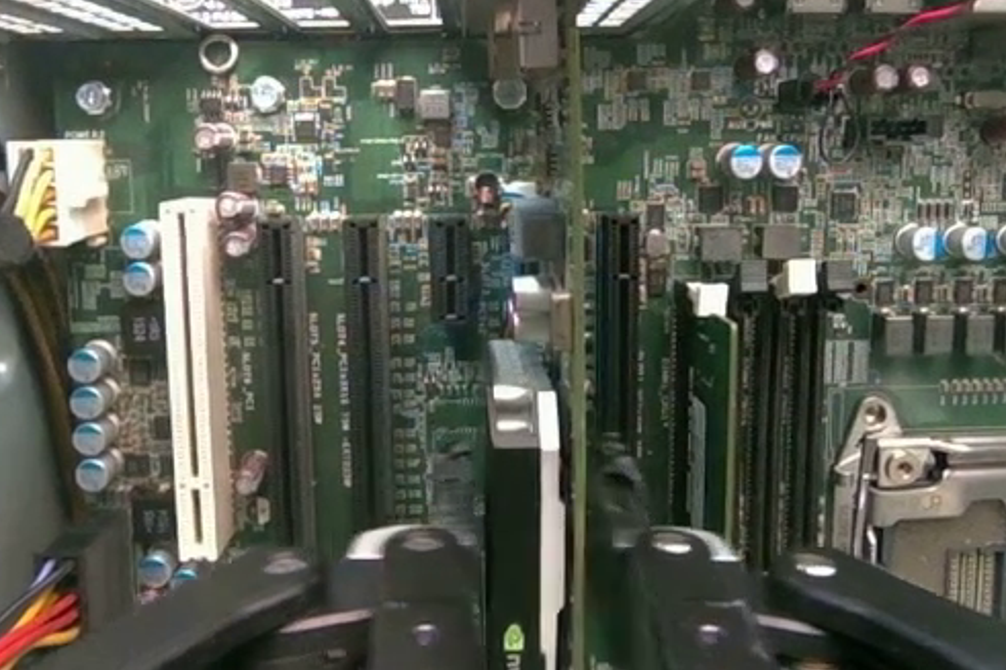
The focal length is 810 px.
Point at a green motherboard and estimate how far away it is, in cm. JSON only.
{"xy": [373, 138], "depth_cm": 19.6}
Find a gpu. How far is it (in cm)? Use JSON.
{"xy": [529, 488], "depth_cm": 13.2}
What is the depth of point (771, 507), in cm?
20.4
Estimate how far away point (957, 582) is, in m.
0.210
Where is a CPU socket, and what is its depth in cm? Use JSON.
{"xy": [986, 496], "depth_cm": 20.3}
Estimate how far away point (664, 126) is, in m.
0.198
